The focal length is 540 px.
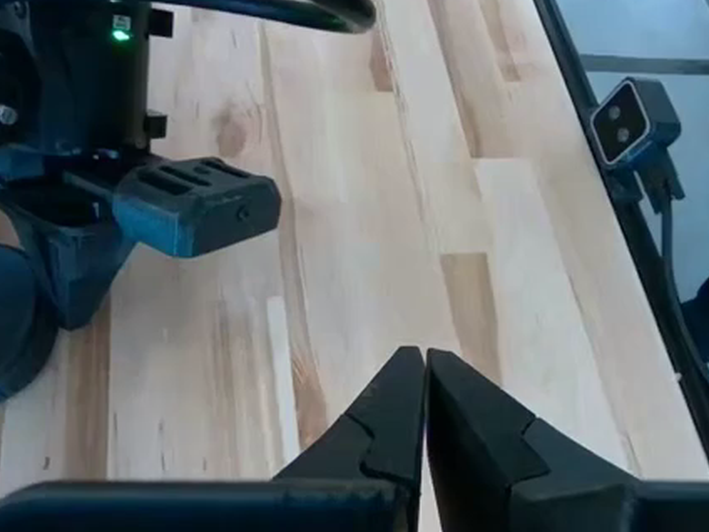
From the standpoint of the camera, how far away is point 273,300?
0.999ft

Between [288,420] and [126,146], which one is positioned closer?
[126,146]

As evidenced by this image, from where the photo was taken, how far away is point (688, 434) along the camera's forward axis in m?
0.31

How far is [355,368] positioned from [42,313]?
0.16m

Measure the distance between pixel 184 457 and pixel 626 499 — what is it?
259 millimetres

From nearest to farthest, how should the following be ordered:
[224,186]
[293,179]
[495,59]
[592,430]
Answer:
[224,186] < [592,430] < [293,179] < [495,59]

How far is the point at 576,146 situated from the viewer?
0.39 meters

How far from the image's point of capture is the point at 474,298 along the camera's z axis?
324 mm

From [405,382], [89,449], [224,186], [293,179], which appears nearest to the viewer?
[405,382]

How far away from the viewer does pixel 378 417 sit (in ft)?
0.24

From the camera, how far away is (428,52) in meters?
0.41

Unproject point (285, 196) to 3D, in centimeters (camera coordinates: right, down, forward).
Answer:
(-4.2, -4.2, 33.5)

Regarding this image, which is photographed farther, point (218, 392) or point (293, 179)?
point (293, 179)

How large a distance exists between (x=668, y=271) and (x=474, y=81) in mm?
192

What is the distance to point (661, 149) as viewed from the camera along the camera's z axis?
13.42 inches

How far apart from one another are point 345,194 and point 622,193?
197mm

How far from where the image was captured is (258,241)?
0.32 metres

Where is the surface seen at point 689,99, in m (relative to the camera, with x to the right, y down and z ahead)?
(1.108, -0.550, 1.733)

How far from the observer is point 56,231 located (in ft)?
0.75

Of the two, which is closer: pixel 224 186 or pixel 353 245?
pixel 224 186

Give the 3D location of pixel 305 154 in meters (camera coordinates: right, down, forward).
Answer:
(-0.031, -0.071, 0.349)

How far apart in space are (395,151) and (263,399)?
0.18 m

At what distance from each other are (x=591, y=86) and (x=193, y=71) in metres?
0.30
